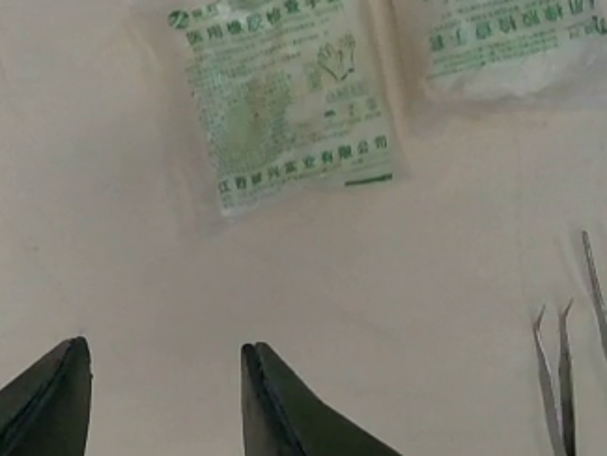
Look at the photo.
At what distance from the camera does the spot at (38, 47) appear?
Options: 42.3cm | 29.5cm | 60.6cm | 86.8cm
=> 29.5cm
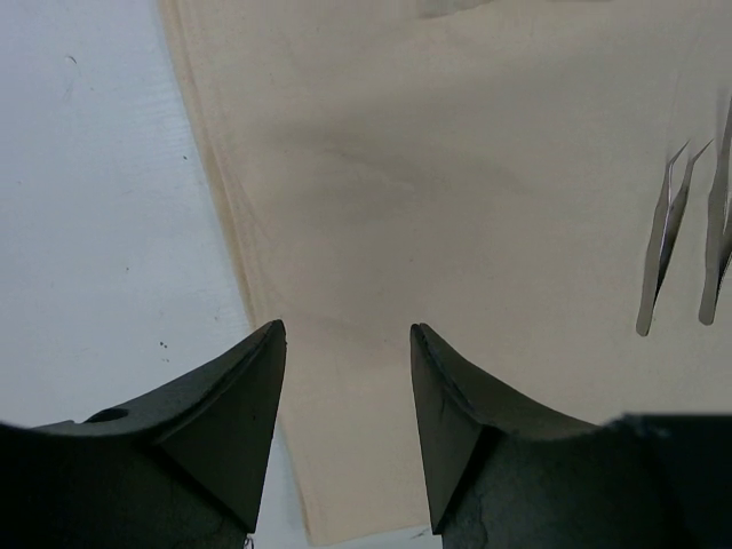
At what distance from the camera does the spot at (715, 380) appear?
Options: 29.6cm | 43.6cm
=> 29.6cm
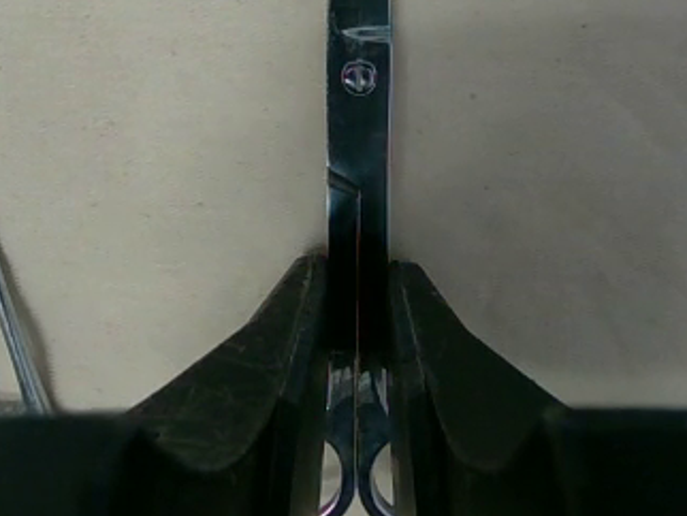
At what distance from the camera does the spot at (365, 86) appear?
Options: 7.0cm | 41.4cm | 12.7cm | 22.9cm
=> 12.7cm
